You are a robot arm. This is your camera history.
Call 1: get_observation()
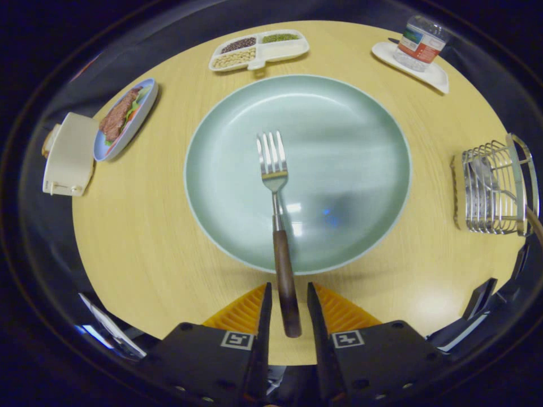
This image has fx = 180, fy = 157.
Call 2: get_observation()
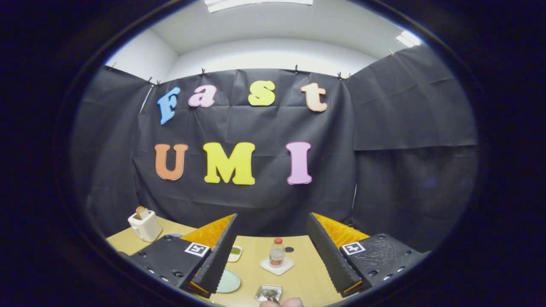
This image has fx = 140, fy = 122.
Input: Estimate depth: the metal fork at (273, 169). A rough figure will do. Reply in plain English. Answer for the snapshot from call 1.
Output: 16 centimetres, roughly.
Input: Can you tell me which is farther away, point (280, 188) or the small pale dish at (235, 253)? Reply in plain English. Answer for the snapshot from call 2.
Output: I'd go with point (280, 188).
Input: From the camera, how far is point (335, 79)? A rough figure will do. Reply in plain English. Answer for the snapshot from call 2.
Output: About 88 centimetres.
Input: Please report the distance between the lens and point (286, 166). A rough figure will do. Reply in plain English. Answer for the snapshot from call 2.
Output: Point (286, 166) sits about 83 centimetres away.
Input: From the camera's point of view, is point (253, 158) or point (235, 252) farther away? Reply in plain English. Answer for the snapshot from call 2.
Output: The more distant is point (253, 158).
